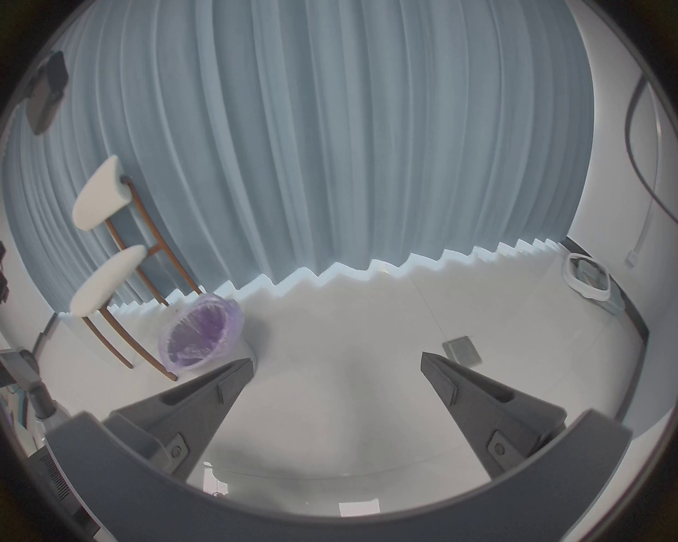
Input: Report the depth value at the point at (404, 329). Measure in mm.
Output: Approximately 632mm.
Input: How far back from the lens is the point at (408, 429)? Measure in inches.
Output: About 15.1in from the camera.
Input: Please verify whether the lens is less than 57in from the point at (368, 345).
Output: Yep.
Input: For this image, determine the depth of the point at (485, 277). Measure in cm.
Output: The camera is 79.4cm from the point at (485, 277).
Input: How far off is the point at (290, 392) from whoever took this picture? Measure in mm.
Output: Close to 489mm.
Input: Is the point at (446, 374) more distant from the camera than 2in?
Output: Yep.
